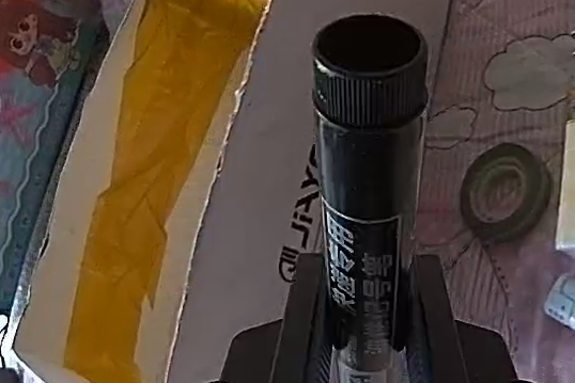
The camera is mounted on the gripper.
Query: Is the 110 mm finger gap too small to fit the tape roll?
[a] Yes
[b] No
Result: [b]
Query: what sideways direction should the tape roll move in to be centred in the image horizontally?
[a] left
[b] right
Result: [a]
